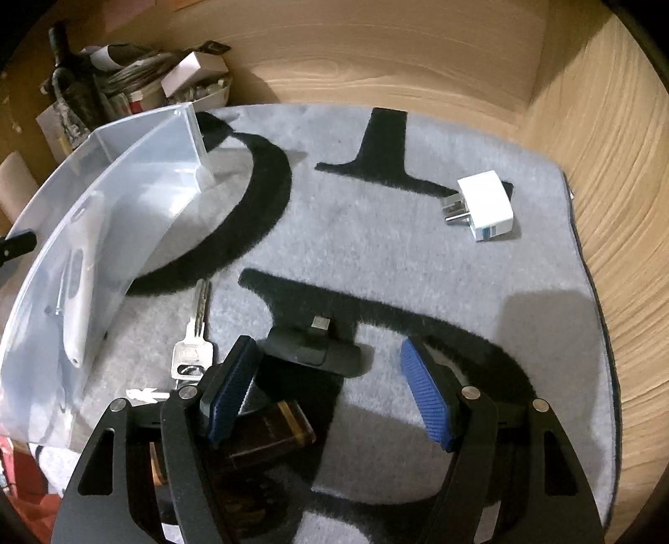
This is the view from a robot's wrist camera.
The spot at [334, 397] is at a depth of 108 mm.
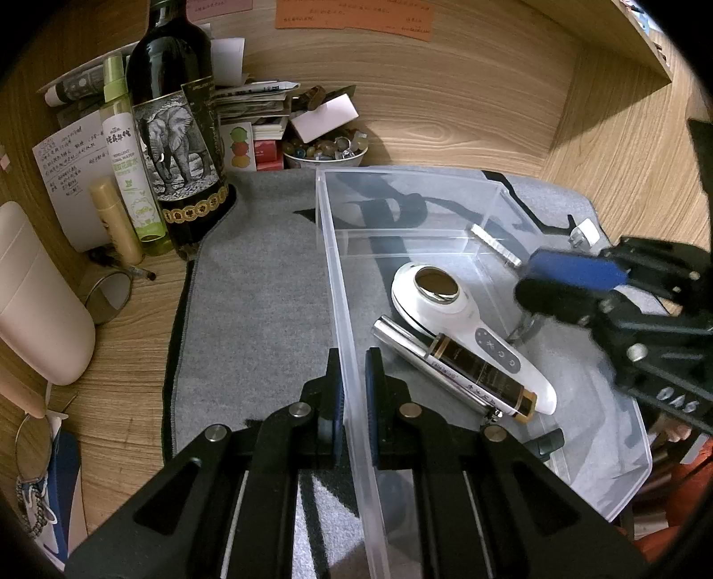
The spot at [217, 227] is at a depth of 209 mm.
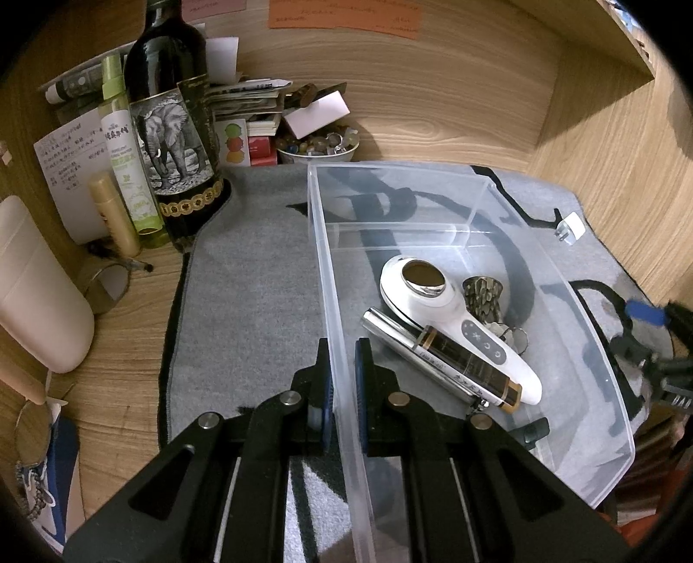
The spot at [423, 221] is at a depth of 235 mm.
